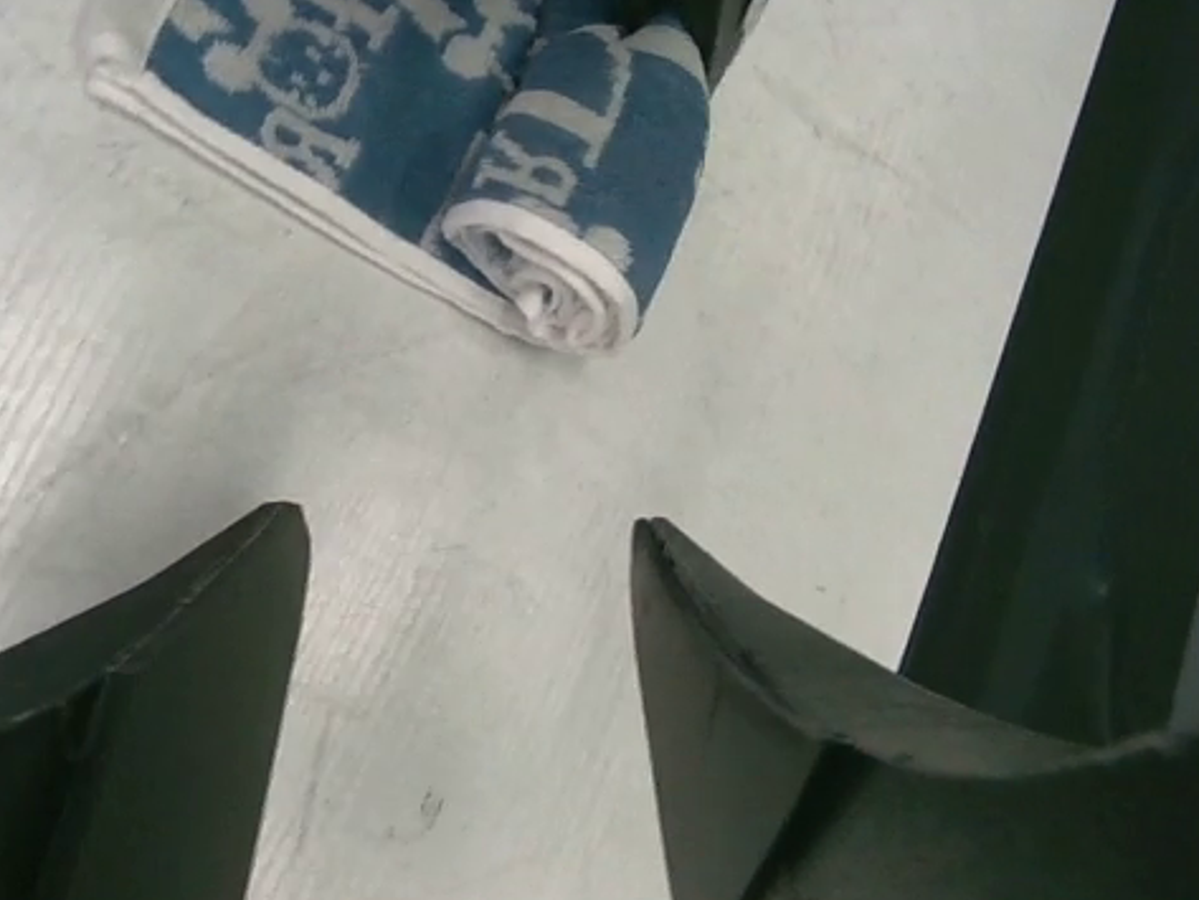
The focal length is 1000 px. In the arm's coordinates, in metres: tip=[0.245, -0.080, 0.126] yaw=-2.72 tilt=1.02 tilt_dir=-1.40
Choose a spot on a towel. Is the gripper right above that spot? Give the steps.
Towel: at (358, 11)
Spot straight below the gripper: (314, 524)
Gap right in the image ≈ 0.008 m
Gap up in the image ≈ 0.139 m
Image right, in the arm's axes = (cos(yaw), sin(yaw)) = (cos(-2.72), sin(-2.72)) = (-0.912, -0.409)
Image up, in the arm's axes = (-sin(yaw), cos(yaw)) = (0.409, -0.912)
Move = gap right * image right + gap up * image up = 0.008 * (-0.912, -0.409) + 0.139 * (0.409, -0.912) = (0.050, -0.130) m
Target = tip + move = (0.245, -0.080) + (0.050, -0.130) = (0.295, -0.210) m
Distance to move = sqrt(0.050^2 + (-0.130)^2) = 0.139 m
Lined up (within 0.02 m)? 0.139 >= 0.02, so no
